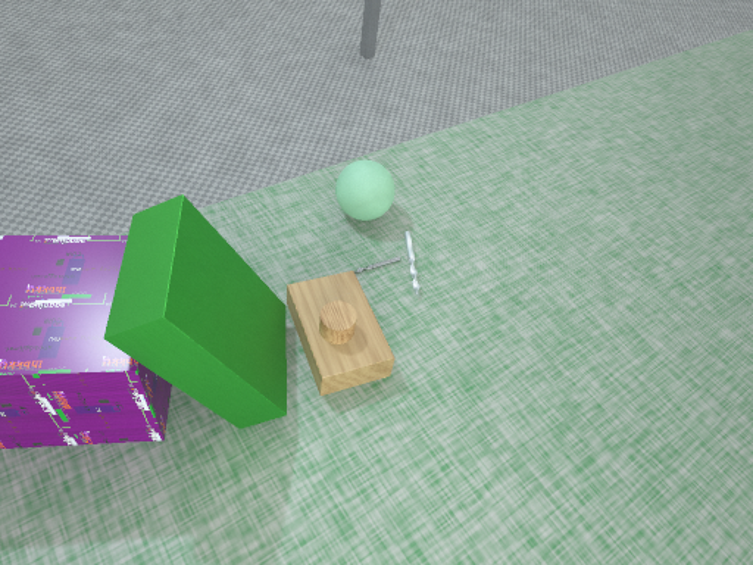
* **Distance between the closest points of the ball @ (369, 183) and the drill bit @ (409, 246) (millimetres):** 26
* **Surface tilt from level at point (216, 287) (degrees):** 62
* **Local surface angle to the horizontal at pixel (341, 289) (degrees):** 0
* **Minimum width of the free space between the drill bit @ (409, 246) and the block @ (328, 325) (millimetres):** 51
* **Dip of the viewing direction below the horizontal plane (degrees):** 49
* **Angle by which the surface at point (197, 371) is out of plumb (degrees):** 0
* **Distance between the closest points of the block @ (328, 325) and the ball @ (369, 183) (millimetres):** 72
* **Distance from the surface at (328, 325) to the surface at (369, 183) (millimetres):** 158
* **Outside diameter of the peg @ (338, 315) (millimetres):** 27
